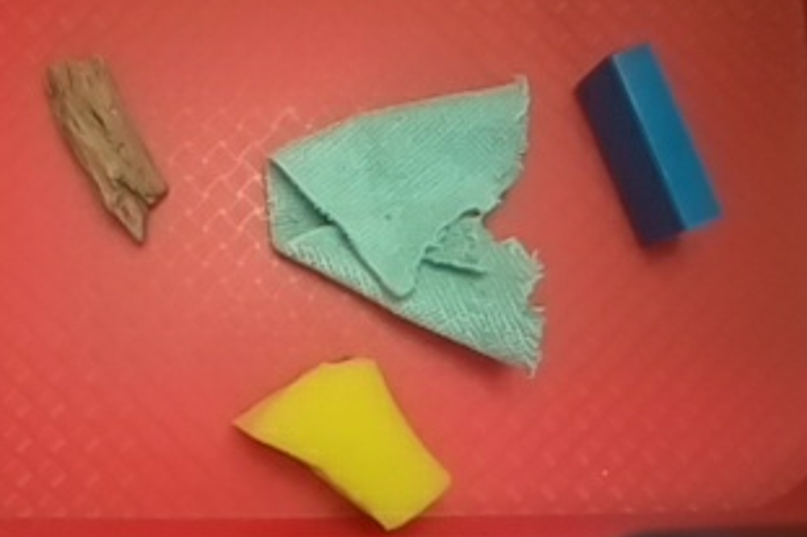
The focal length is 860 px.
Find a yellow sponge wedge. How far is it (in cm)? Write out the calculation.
Location: (351, 442)
Edge pixels: (297, 380), (394, 528)
Apparent span = √((394 - 297)² + (528 - 380)²) = 177 px
Actual span ≈ 5.5 cm
Distance from the camera = focal length · actual span / apparent span = 860 · 5.5 / 177 = 26.7 cm
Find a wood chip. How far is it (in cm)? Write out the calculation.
Location: (107, 151)
Edge pixels: (65, 60), (147, 228)
Apparent span = √((147 - 65)² + (228 - 60)²) = 187 px
Actual span ≈ 6.3 cm
Distance from the camera = focal length · actual span / apparent span = 860 · 6.3 / 187 = 29.0 cm
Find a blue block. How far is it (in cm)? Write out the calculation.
Location: (650, 146)
Edge pixels: (610, 58), (684, 232)
Apparent span = √((684 - 610)² + (232 - 58)²) = 189 px
Actual span ≈ 6.1 cm
Distance from the camera = focal length · actual span / apparent span = 860 · 6.1 / 189 = 27.8 cm
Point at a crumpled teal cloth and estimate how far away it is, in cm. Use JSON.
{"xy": [421, 214], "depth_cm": 27.9}
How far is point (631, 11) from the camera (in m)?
0.30
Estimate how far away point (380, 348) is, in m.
0.29
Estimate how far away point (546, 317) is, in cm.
28.9
